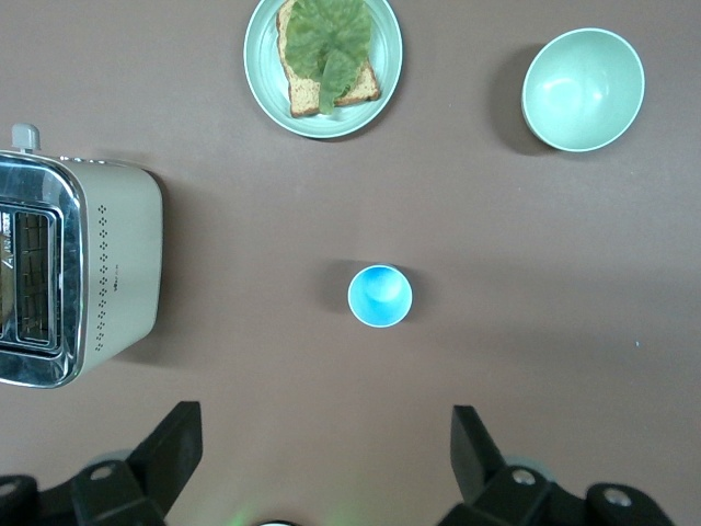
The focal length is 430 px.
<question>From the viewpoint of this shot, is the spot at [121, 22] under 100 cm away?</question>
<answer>Yes</answer>
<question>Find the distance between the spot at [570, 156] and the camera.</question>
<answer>Close to 55.0 cm.</answer>
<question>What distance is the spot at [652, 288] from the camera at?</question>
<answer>Somewhere near 57.2 cm.</answer>
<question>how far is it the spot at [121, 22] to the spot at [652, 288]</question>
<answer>Estimated: 80.0 cm.</answer>
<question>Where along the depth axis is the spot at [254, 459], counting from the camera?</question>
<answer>Maybe 66.2 cm.</answer>
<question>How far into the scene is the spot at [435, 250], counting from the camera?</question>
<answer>About 58.5 cm from the camera.</answer>
